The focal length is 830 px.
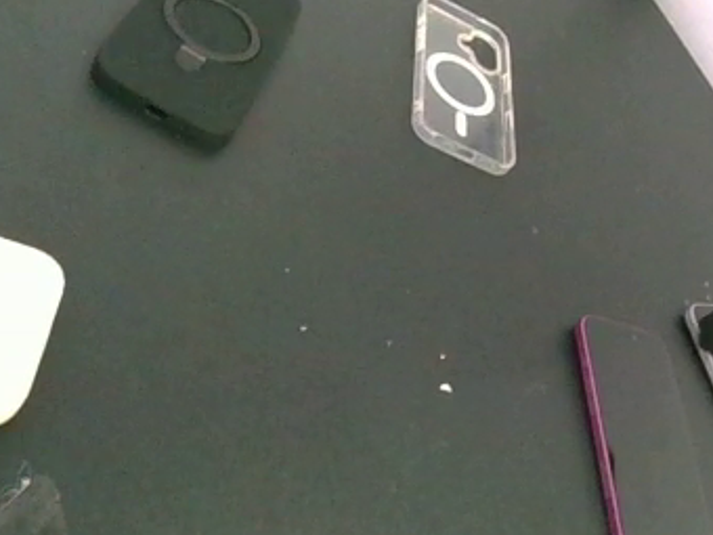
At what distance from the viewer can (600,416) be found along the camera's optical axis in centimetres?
45.5

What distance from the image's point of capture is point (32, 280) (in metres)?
0.321

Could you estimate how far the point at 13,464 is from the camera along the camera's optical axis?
0.981 ft

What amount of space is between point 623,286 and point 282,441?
283 millimetres

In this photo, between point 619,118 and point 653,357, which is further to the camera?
point 619,118

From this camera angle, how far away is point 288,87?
0.477 m

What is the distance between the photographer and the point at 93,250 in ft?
1.181

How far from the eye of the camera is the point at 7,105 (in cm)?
37.8

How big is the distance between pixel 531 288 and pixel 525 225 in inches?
1.98

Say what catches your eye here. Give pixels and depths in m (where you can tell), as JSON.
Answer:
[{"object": "clear case", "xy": [462, 82]}, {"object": "black case", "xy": [193, 45], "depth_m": 0.438}]

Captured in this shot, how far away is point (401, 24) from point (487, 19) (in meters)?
0.100

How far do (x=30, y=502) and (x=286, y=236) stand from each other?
0.327m

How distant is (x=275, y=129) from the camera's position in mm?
453

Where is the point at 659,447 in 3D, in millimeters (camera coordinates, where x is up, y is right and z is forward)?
(-105, 176, 465)

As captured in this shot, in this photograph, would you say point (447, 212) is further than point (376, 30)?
No

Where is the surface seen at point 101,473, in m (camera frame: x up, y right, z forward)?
(-0.075, -0.092, 0.312)

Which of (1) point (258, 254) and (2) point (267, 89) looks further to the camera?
(2) point (267, 89)

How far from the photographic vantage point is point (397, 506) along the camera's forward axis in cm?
36.3
